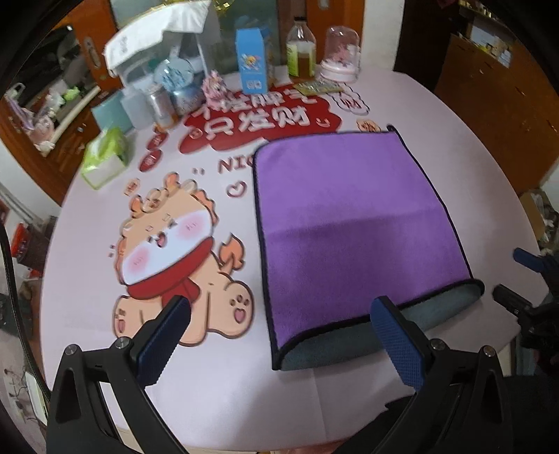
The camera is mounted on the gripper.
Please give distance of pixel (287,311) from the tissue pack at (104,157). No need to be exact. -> 17 inches
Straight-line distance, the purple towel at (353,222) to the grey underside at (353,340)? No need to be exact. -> 6 inches
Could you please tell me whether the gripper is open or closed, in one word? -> Open
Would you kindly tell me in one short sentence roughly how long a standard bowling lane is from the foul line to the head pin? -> It is about 18 metres, or 60 feet, long.
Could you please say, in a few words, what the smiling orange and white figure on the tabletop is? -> A printed cartoon animal
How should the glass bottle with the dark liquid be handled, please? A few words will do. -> Grip firmly and keep upright
